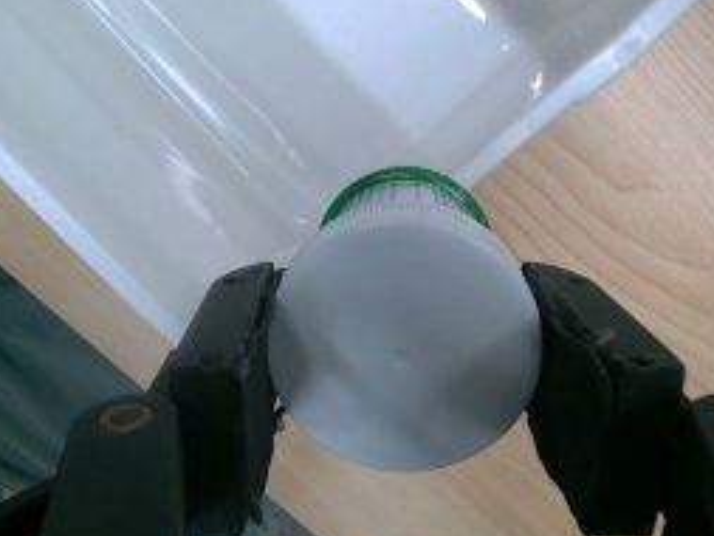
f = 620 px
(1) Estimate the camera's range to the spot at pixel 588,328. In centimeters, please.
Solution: 7.4 centimeters.
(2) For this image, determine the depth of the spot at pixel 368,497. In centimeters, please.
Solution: 33.8 centimeters.
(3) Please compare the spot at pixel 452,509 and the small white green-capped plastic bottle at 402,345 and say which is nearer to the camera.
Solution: The small white green-capped plastic bottle at 402,345.
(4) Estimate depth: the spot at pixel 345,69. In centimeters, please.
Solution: 27.2 centimeters.
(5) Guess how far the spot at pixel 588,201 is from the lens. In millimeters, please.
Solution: 280 millimeters.
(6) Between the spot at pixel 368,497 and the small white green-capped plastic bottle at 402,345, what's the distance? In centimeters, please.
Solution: 28.6 centimeters.
